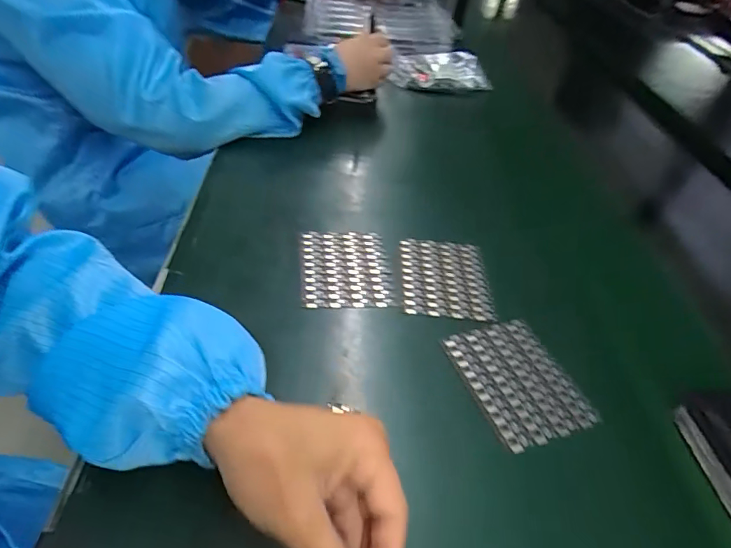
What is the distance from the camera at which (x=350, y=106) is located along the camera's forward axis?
0.65 meters

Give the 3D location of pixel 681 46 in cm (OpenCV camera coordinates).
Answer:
(97.0, -70.0, 146.9)

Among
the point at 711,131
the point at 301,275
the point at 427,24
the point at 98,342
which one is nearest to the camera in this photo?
the point at 98,342

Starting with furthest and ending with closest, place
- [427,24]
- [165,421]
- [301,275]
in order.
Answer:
[427,24], [301,275], [165,421]

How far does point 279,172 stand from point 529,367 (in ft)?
1.17

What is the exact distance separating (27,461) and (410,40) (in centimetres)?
87.0

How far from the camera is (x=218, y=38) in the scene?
1.35 meters

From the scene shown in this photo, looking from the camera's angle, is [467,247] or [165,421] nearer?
[165,421]

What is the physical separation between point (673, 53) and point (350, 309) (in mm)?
1607

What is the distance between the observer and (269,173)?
0.55 metres

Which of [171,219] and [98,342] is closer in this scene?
[98,342]

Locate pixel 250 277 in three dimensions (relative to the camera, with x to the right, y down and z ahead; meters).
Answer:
(-0.105, 0.004, 0.416)

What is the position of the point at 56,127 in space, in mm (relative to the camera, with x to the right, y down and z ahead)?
(-450, -213, 648)

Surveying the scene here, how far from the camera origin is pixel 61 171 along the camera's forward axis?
68.3 cm

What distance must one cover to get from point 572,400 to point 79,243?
0.37 meters

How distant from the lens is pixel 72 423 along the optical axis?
0.23m

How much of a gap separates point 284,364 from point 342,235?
0.503 feet

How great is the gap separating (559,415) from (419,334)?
0.12 meters

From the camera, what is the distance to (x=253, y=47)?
1369 mm

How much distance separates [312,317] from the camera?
1.237ft

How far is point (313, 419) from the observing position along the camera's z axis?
228 millimetres

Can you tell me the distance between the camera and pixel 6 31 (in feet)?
1.67

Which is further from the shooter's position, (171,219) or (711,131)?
(711,131)
